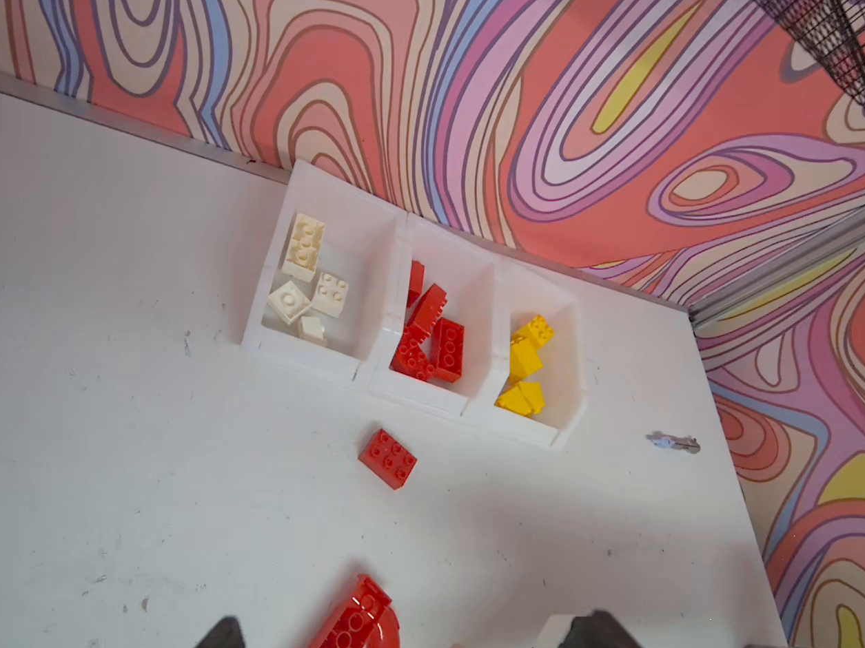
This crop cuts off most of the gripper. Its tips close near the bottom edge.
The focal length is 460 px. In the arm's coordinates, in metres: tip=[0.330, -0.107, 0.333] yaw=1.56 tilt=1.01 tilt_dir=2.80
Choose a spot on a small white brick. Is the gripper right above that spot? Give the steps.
Small white brick: at (333, 288)
Where the gripper would land: (210, 634)
Gap right in the picture ≈ 0.063 m
Gap up in the picture ≈ 0.301 m
Picture right, in the arm's axes = (cos(yaw), sin(yaw)) = (cos(1.56), sin(1.56)) = (0.011, 1.000)
Picture up, in the arm's axes = (-sin(yaw), cos(yaw)) = (-1.000, 0.011)
Move = gap right × picture right + gap up × picture up = 0.063 × (0.011, 1.000) + 0.301 × (-1.000, 0.011) = (-0.300, 0.066) m
Target = tip + move = (0.330, -0.107) + (-0.300, 0.066) = (0.030, -0.041) m
Distance to move = √((-0.300)² + 0.066²) = 0.307 m
Lined up (within 0.02 m)? 0.307 ≥ 0.02, so no
